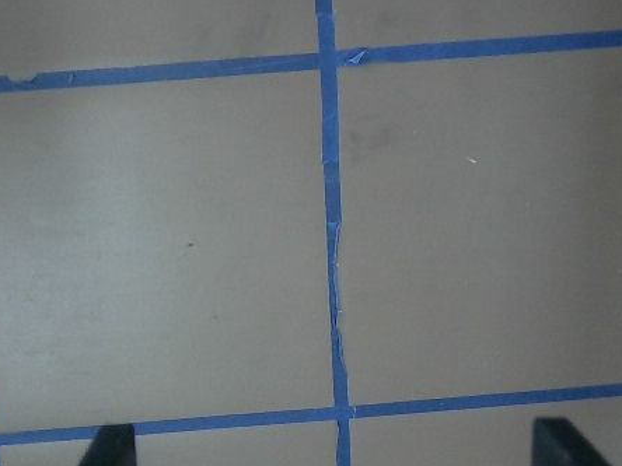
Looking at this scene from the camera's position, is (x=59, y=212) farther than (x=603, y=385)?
No

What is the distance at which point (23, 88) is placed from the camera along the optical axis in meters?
0.38

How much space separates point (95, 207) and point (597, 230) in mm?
324

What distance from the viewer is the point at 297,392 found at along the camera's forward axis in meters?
0.46

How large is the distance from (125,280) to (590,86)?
1.039ft

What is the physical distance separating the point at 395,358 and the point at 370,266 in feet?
0.23

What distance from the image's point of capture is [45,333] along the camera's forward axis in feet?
1.40

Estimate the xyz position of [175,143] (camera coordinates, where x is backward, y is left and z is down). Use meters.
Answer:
(-0.395, 0.083, -0.055)

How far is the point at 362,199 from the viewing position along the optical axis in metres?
0.42

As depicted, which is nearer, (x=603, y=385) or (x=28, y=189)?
(x=28, y=189)

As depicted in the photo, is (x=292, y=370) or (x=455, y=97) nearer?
(x=455, y=97)

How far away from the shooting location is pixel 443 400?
46.7 centimetres

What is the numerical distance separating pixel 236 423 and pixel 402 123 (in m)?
0.23

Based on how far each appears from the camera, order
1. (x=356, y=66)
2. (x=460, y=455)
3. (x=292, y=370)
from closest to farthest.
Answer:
(x=356, y=66), (x=292, y=370), (x=460, y=455)

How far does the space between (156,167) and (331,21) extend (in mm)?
138

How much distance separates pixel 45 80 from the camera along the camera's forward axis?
37.6cm

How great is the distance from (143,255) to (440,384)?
222 millimetres

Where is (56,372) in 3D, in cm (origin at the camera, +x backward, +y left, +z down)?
(-43.6, 17.2, 9.5)

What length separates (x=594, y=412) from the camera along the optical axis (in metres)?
0.48

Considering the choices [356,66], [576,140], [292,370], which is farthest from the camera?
[292,370]

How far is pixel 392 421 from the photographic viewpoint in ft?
1.54

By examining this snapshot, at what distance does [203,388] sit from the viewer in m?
0.45

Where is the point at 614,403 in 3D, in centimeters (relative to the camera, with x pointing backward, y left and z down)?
(-47.8, -21.5, 12.1)
